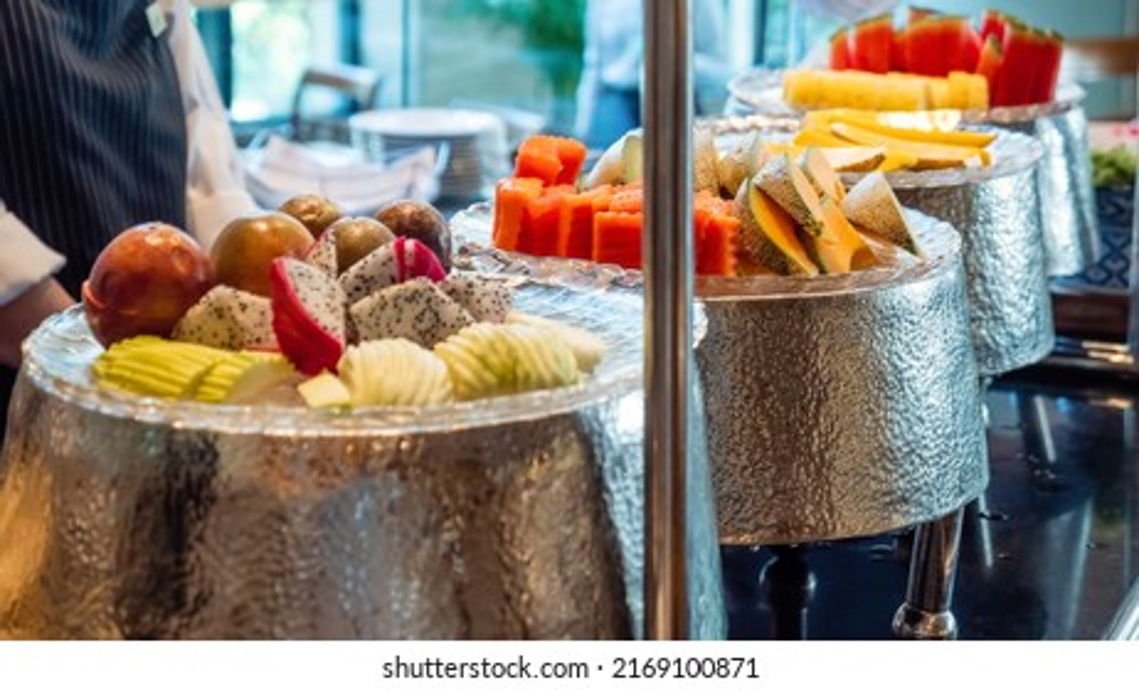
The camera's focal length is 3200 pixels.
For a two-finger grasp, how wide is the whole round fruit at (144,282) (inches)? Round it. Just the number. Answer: 3
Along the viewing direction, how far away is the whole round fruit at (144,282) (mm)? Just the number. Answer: 1749
